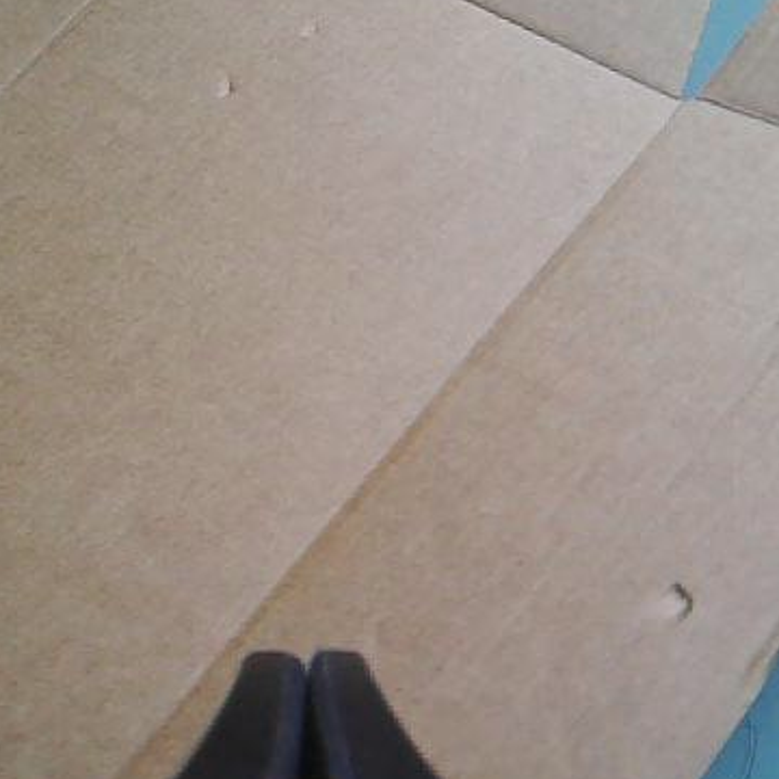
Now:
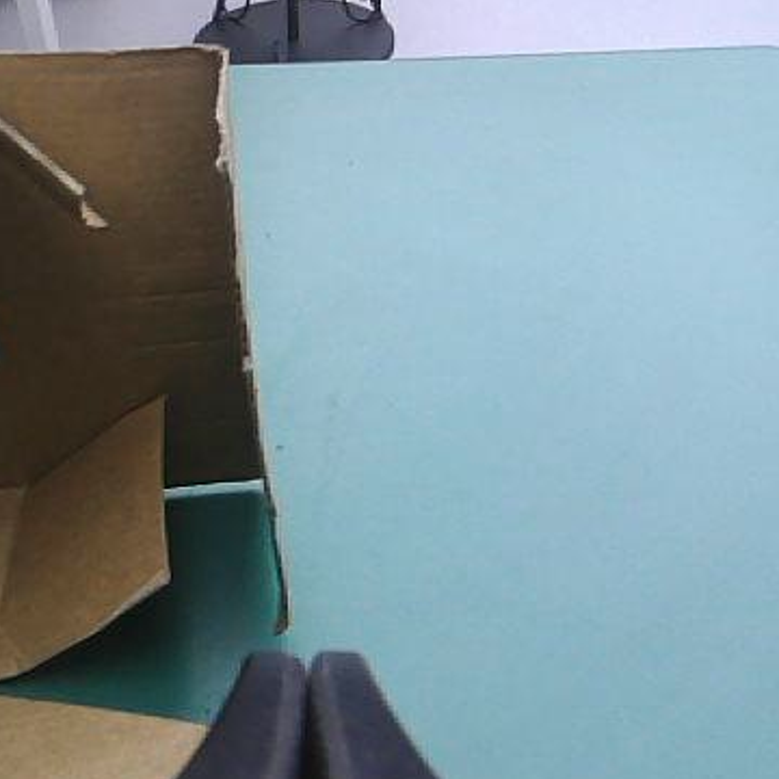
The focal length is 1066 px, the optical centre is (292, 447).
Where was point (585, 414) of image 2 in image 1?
out of view
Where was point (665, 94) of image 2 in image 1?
out of view
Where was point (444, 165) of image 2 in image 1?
out of view
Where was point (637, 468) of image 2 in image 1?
out of view
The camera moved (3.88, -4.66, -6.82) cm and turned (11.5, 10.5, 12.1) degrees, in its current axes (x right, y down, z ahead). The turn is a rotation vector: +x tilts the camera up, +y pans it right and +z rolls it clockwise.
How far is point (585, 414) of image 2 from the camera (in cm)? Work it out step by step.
In image 1: out of view, so can't triangulate
Depth ~ 48.6 cm
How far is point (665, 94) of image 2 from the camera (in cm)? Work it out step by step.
In image 1: out of view, so can't triangulate
Depth ~ 69.3 cm
